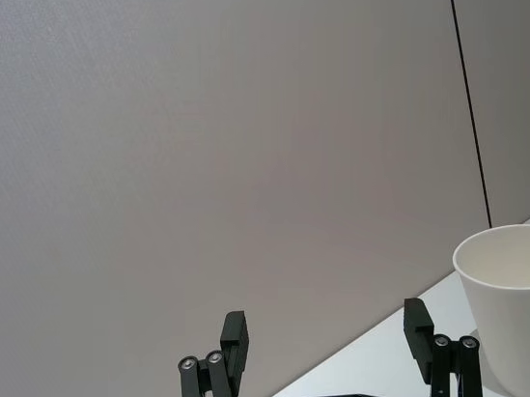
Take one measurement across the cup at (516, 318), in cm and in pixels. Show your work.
True size: about 13.1 cm
Edge pixels: (510, 393), (525, 224)
Size in the image = sqrt((525 - 510)^2 + (393 - 224)^2) = 170 px
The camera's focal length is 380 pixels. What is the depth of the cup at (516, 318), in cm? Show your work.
Depth = focal length * true size / size in the image = 380 * 13.1 / 170 = 29.3 cm
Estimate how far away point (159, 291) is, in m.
0.306
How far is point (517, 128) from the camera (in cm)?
50.3
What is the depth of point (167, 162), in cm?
29.8
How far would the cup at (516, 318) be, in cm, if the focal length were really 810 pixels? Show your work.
Depth = focal length * true size / size in the image = 810 * 13.1 / 170 = 62.4 cm
